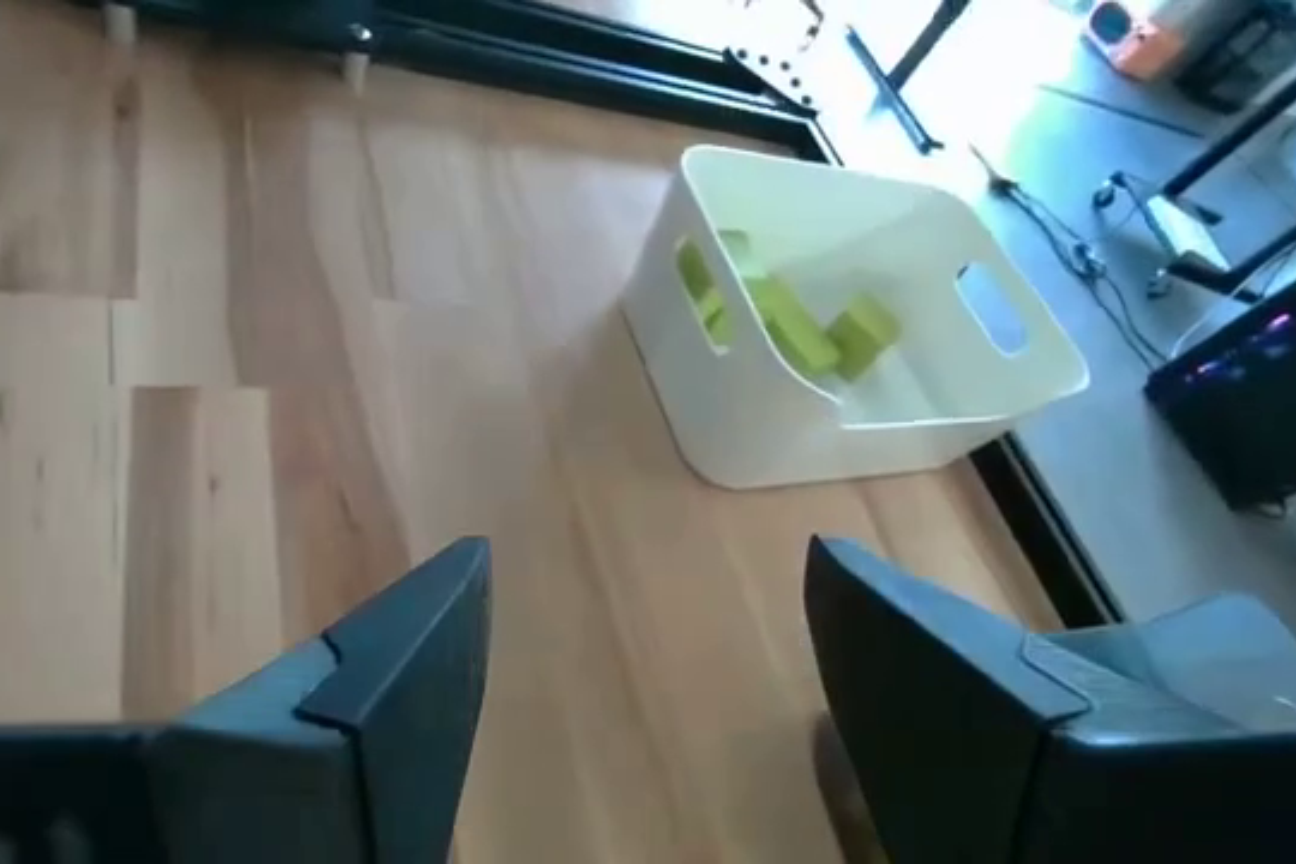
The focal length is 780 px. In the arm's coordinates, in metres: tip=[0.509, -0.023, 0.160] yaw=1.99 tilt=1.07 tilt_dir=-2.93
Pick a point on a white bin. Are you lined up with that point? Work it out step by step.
White bin: at (855, 361)
Spot straight below the gripper: (419, 823)
Offset right in the picture ≈ 0.199 m
Offset up in the picture ≈ 0.241 m
Picture right, in the arm's axes = (cos(yaw), sin(yaw)) = (cos(1.99), sin(1.99)) = (-0.407, 0.913)
Picture up, in the arm's axes = (-sin(yaw), cos(yaw)) = (-0.913, -0.407)
Move = offset right × picture right + offset up × picture up = 0.199 × (-0.407, 0.913) + 0.241 × (-0.913, -0.407) = (-0.301, 0.084) m
Goal = tip + move = (0.509, -0.023) + (-0.301, 0.084) = (0.208, 0.061) m
Distance to move = √((-0.301)² + 0.084²) = 0.313 m
Lined up (within 0.02 m)? 0.313 ≥ 0.02, so no
